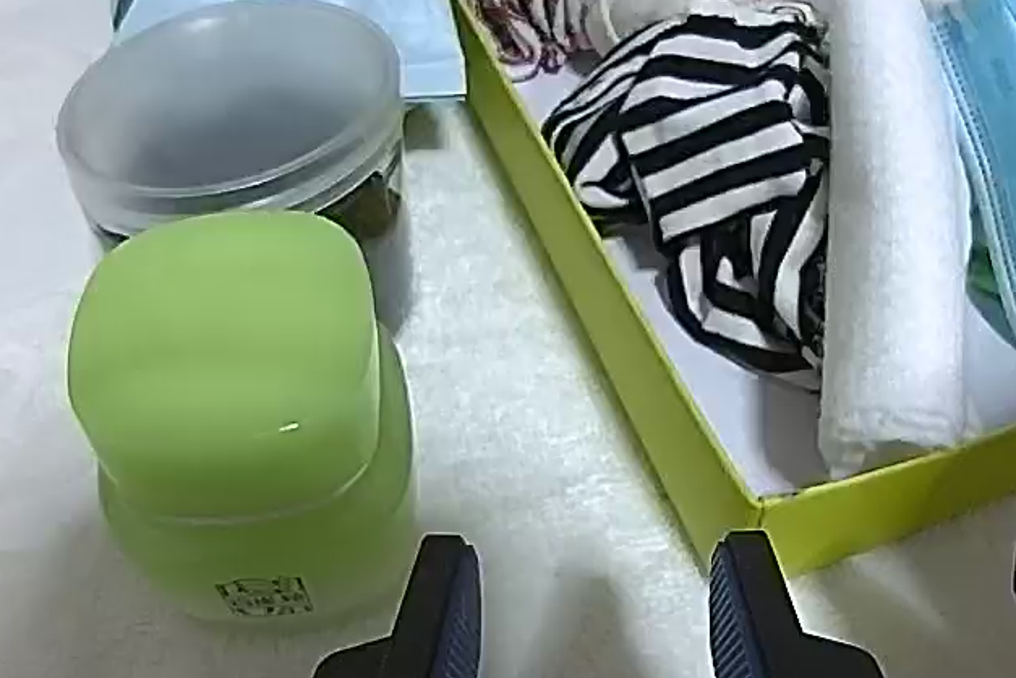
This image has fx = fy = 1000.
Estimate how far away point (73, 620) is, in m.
0.161
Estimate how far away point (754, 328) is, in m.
0.207
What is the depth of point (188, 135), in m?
0.175
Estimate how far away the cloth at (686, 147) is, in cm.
21.9
